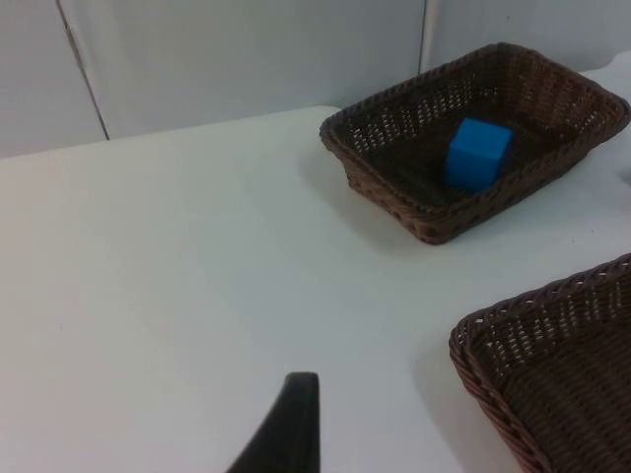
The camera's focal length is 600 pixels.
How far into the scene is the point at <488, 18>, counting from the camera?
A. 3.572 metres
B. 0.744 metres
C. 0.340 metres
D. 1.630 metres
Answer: B. 0.744 metres
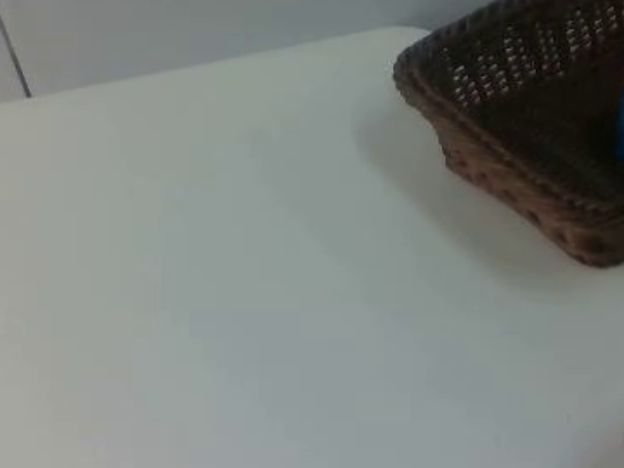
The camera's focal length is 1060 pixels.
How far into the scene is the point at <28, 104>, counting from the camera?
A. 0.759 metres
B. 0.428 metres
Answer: A. 0.759 metres
